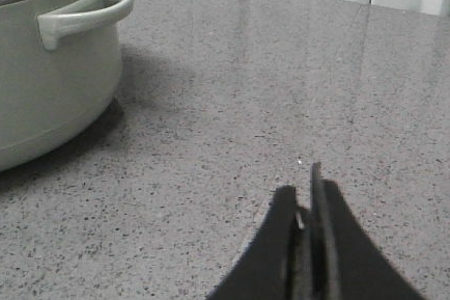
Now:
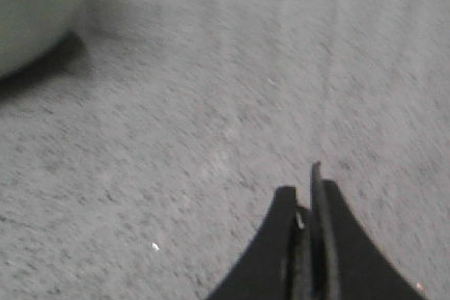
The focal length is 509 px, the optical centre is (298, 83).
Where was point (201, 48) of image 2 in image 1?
[232, 120]
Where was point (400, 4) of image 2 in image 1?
[425, 75]
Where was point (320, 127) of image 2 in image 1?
hidden
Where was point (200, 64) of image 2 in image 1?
[231, 139]
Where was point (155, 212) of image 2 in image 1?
out of view
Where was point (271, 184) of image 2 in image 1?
hidden
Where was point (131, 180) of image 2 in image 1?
[165, 267]
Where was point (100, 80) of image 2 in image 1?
[137, 154]
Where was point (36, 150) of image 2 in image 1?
[78, 230]
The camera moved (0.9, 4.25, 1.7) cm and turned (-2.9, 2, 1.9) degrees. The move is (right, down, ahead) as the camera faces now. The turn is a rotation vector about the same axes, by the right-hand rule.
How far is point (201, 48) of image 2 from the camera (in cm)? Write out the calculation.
In image 1: (232, 120)
Lens distortion: small
Corrected for the turn = (232, 120) rotated by (2.9, -2, -1.9) degrees = (215, 97)
Shift in y = 97 - 48 = 49 px
Pixels from centre = 97 - 83 = 14 px
Depth = (focal length × move down - pixels from centre × move ahead) / shift = (509 × 4.25 - 14 × 1.7) / 49 = (2163.25 - 23.8) / 49 = 2139.45 / 49 = 43.7 cm
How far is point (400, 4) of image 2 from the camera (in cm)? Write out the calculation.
In image 1: (425, 75)
Lens distortion: small
Corrected for the turn = (425, 75) rotated by (2.9, -2, -1.9) degrees = (406, 45)
Shift in y = 45 - 4 = 41 px
Pixels from centre = 45 - 83 = -38 px
Depth = (focal length × move down - pixels from centre × move ahead) / shift = (509 × 4.25 - (-38) × 1.7) / 41 = (2163.25 - (-64.6)) / 41 = 2227.85 / 41 = 54.3 cm
